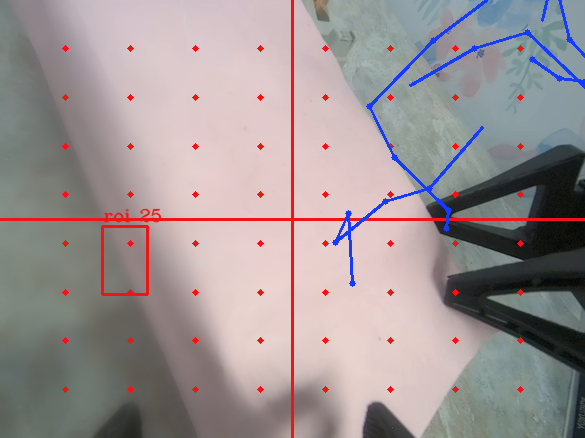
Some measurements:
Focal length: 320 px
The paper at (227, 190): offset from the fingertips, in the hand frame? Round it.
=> Left: 1 cm, then up: 5 cm, then forward: 5 cm.
